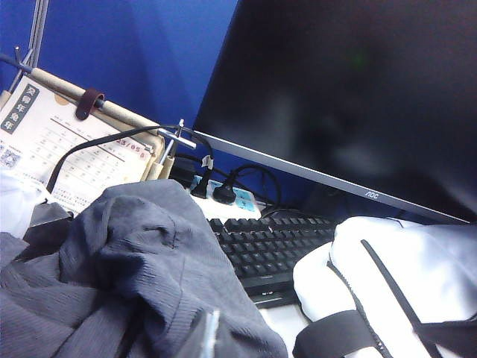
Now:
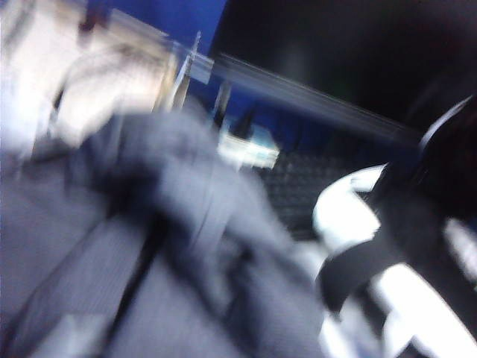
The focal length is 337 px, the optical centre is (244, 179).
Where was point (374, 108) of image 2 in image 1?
[345, 175]
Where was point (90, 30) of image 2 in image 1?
[85, 120]
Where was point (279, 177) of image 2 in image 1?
[259, 242]
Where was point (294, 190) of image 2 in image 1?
[273, 255]
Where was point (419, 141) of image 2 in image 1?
hidden
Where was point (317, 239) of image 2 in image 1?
[297, 304]
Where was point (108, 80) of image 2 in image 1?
[99, 164]
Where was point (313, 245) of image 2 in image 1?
[293, 310]
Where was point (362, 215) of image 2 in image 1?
[335, 283]
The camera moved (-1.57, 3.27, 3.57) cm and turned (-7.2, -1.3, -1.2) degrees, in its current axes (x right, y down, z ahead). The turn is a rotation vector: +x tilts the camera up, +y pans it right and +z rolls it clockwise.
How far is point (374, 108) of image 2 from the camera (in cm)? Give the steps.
Match in image 1: (345, 175)
Lens distortion: small
Without the rotation = (345, 175) rotated by (7.2, 1.3, 1.2) degrees = (355, 134)
Parallax in y = 134 - 108 = 26 px
Pixels from centre = 134 - 179 = -45 px
Depth = (focal length * move down - pixels from centre * move ahead) / parallax = (337 * 3.27 - (-45) * 3.57) / 26 = (1101.99 - (-160.65)) / 26 = 1262.64 / 26 = 48.6 cm
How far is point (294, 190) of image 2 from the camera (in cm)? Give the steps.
Match in image 1: (273, 255)
Lens distortion: small
Without the rotation = (273, 255) rotated by (7.2, 1.3, 1.2) degrees = (279, 212)
Parallax in y = 212 - 190 = 22 px
Pixels from centre = 212 - 179 = 33 px
Depth = (focal length * move down - pixels from centre * move ahead) / parallax = (337 * 3.27 - 33 * 3.57) / 22 = (1101.99 - 117.81) / 22 = 984.18 / 22 = 44.7 cm
